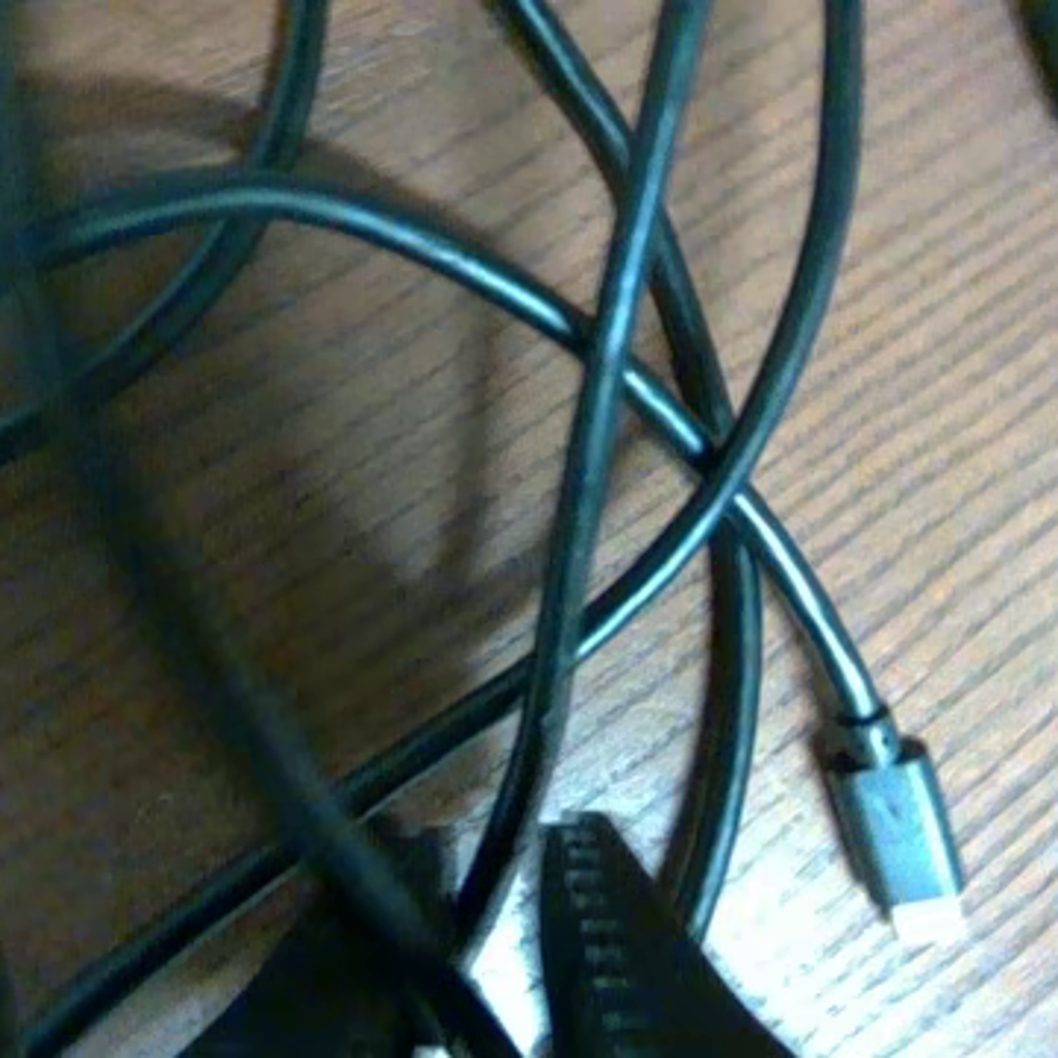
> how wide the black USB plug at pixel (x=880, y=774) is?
I'd put it at 0.5 inches.
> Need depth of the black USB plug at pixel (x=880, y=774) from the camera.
4.6 inches.
